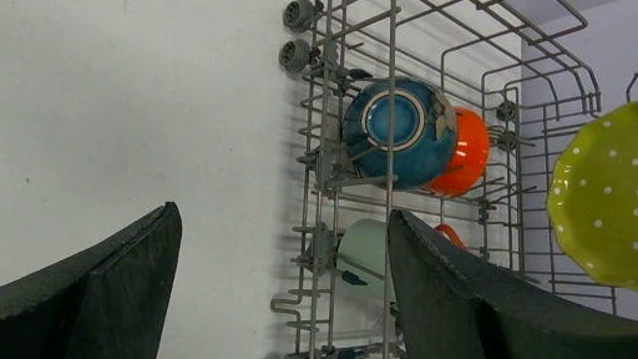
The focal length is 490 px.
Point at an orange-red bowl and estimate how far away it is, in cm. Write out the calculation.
Pixel: (469, 162)
Endpoints: (450, 195), (478, 114)
Apparent size = sqrt((478 - 450)^2 + (195 - 114)^2) = 86 px
Physical size ≈ 9.9 cm
Distance from the camera = focal length * physical size / apparent size = 490 * 9.9 / 86 = 56.4 cm
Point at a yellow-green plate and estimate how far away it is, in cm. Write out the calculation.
Pixel: (632, 165)
Endpoints: (624, 105), (624, 286)
Apparent size = 286 - 105 = 181 px
Physical size ≈ 18.3 cm
Distance from the camera = focal length * physical size / apparent size = 490 * 18.3 / 181 = 49.5 cm
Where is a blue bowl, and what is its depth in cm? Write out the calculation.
Pixel: (424, 130)
Endpoints: (343, 133), (456, 133)
Apparent size = 456 - 343 = 113 px
Physical size ≈ 11.3 cm
Distance from the camera = focal length * physical size / apparent size = 490 * 11.3 / 113 = 49.0 cm
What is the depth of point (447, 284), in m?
0.089
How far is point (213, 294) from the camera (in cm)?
44.9
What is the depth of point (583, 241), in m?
0.509
